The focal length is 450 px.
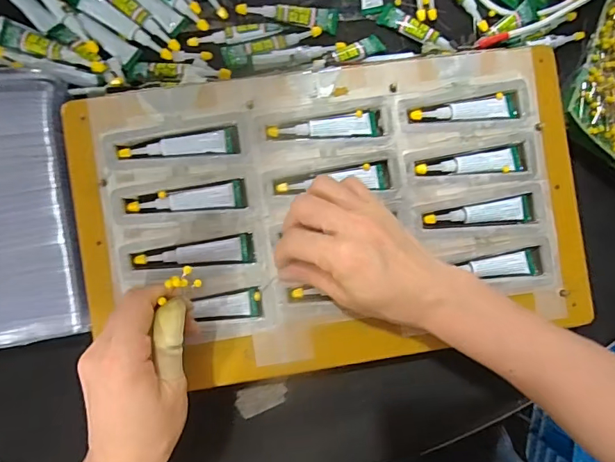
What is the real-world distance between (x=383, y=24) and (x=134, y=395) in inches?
13.39

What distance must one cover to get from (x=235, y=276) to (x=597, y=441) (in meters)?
0.27

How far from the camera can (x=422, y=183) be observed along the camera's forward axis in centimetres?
35.3

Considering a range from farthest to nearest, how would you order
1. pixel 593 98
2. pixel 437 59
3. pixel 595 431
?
pixel 593 98 > pixel 437 59 > pixel 595 431

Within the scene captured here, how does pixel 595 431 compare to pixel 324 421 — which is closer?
pixel 595 431

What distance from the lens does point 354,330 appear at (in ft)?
1.14

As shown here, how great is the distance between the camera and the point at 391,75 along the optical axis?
35.0 centimetres

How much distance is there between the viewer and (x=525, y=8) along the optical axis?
1.269 feet

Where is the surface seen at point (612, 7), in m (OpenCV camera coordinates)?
(0.261, -0.191, 0.390)

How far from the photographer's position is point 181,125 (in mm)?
338

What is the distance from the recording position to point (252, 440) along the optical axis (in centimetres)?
38.5

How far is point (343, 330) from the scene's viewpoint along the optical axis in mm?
348

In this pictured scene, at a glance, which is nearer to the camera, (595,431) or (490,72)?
(595,431)

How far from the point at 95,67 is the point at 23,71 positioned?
0.05m

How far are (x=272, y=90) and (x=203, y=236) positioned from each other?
0.12 m

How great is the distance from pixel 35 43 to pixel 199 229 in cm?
19.2

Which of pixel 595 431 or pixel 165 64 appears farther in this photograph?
pixel 165 64

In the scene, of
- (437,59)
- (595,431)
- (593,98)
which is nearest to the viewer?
(595,431)

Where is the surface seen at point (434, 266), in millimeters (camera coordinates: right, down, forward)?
(84, 24, 299)

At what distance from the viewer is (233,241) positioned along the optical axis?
342mm

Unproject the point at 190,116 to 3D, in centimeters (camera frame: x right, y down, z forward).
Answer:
(-8.7, -8.5, 33.8)

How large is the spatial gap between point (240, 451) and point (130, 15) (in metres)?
0.37

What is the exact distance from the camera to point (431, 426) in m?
0.40
